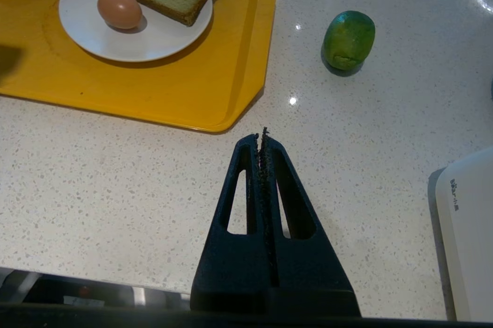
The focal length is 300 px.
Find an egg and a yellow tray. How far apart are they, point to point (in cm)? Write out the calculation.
Egg: at (120, 11), depth ≈ 34.5 cm
Yellow tray: at (3, 51), depth ≈ 35.8 cm
Offset in the image plane ≈ 15.1 cm
Depth offset = 35.8 - 34.5 = 1.3 cm
Straight-line distance = √(offset in the image plane² + depth offset²) = √(15.1² + 1.3²) = 15.2 cm
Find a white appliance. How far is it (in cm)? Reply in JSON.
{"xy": [482, 182], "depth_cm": 24.9}
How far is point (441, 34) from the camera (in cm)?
37.4
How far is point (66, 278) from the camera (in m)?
0.283
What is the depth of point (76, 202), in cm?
29.0
